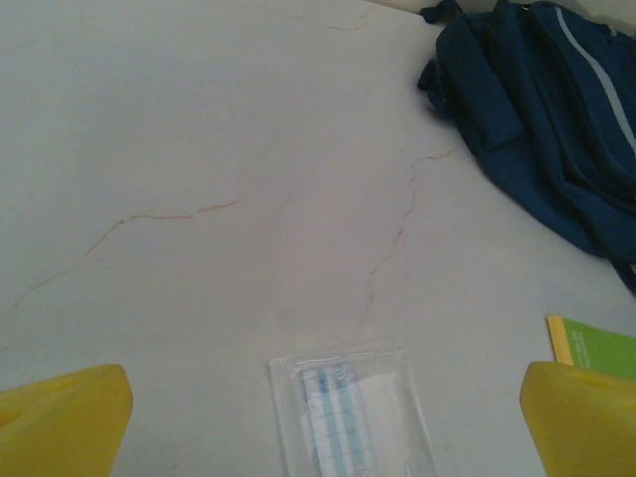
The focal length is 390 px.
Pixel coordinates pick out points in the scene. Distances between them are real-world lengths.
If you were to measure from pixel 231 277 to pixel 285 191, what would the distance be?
0.076 meters

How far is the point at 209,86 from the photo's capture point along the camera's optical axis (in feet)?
0.954

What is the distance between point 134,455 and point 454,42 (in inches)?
15.97

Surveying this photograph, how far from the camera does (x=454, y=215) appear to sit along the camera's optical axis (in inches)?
12.78

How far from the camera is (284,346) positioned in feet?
0.715

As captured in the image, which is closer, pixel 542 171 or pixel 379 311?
pixel 379 311

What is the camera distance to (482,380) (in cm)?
25.6

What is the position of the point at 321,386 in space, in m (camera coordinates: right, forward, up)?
(0.002, 0.215, -0.082)

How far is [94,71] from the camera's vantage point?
10.18 inches

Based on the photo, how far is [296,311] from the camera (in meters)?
0.231

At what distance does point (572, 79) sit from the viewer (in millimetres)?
357

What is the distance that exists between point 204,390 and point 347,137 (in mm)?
219

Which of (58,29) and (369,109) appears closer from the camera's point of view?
(58,29)

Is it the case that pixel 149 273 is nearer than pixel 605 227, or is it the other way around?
pixel 149 273

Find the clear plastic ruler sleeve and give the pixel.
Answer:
(348, 407)

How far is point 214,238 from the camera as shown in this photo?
0.767ft

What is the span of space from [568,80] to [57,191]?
16.58 inches

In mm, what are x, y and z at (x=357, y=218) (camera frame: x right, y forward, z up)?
(28, 283, 14)
